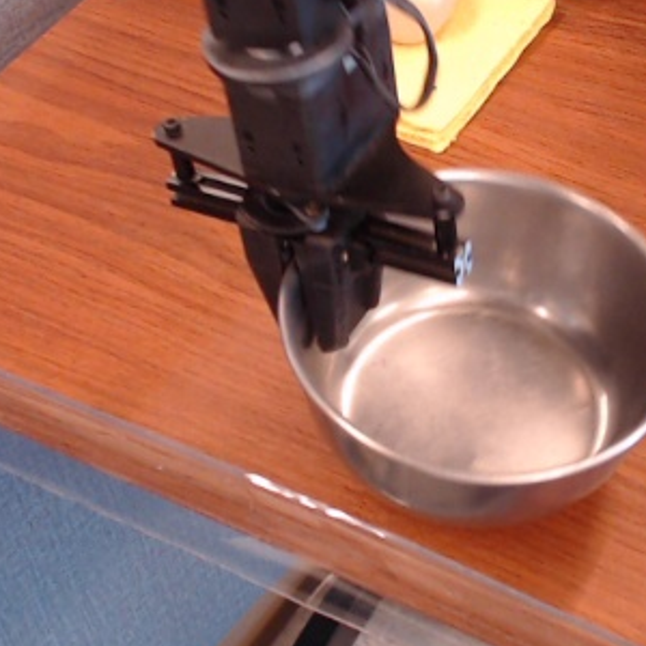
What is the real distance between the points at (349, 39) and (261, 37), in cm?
2.4
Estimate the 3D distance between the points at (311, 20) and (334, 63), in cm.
1.4
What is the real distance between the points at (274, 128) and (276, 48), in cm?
2.7
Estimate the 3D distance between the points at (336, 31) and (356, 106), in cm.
3.0
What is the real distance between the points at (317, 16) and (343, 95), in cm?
2.9
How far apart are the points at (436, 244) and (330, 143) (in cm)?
4.2
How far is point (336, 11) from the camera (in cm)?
35.2
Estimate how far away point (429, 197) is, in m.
0.362
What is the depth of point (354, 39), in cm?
35.9
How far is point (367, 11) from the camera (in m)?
0.362
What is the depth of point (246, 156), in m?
0.373
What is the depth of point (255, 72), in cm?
33.6
